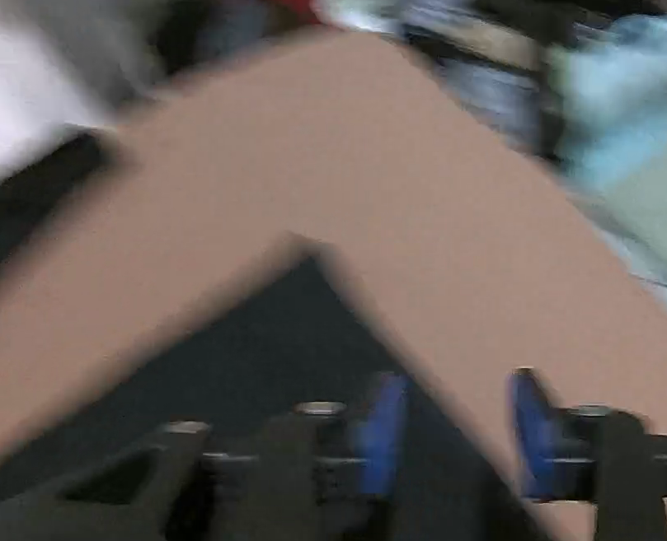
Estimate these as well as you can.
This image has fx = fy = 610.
**Question:** Which of the table at (378, 153) or the spot at (260, 334) is the shorter distance from the camera?
**Answer:** The spot at (260, 334).

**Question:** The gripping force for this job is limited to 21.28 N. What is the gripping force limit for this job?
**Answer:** 21.28 N

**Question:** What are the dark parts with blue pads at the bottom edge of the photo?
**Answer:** The gripper's fingers

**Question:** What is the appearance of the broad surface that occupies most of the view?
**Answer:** A flat, tan or light brown surface

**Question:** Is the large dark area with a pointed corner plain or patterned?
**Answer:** Plain, with no visible pattern

